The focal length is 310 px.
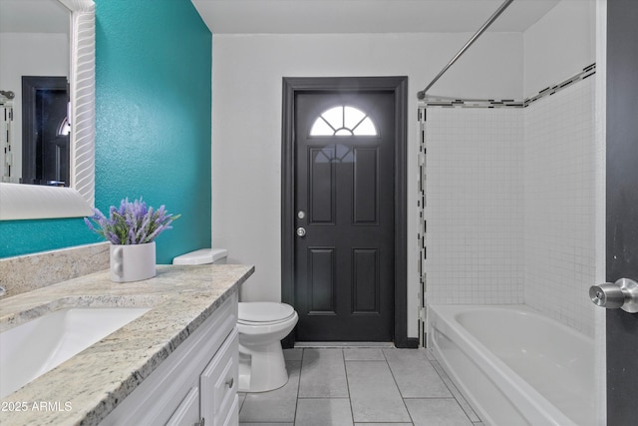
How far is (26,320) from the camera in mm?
702

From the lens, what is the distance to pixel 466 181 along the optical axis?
2.33 m

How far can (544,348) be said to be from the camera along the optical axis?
1.96m

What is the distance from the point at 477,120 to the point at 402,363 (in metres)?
1.83

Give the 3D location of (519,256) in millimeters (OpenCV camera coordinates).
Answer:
(1497, 327, 2330)

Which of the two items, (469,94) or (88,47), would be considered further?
(469,94)

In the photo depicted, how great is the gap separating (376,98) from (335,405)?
2.11 meters

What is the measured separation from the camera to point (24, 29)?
94cm

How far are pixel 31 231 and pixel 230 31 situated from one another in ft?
6.59

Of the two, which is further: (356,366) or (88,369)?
(356,366)

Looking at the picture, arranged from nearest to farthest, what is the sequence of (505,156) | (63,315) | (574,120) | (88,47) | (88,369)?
(88,369) < (63,315) < (88,47) < (574,120) < (505,156)

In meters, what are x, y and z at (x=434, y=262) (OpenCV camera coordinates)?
(0.86, 0.37, 2.35)

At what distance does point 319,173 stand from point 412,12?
1.26 metres

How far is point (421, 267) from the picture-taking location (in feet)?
7.71

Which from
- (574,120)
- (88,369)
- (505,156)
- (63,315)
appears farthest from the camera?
(505,156)

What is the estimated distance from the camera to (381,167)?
244 cm

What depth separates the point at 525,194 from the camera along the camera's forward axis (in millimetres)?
2305

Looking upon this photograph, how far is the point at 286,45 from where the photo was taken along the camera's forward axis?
2377 mm

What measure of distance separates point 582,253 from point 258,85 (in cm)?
238

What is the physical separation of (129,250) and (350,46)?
2116mm

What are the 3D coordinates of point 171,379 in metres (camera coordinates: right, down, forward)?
(-0.30, 0.34, 0.64)

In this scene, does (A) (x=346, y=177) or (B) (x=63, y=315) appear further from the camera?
(A) (x=346, y=177)

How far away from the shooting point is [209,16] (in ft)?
7.14
